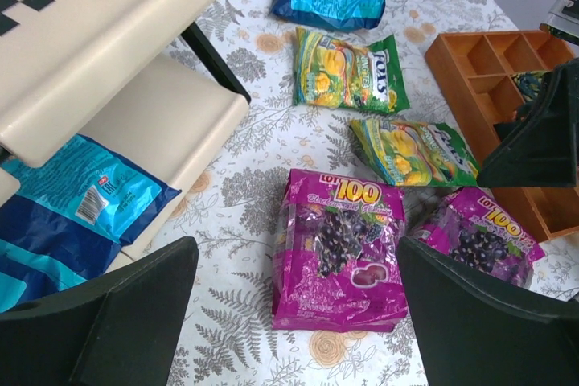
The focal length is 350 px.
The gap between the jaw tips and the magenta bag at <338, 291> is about 202mm.
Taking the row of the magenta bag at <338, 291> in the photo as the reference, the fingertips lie above it.
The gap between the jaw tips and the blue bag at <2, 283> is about 256mm.
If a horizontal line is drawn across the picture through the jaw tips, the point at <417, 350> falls below it.
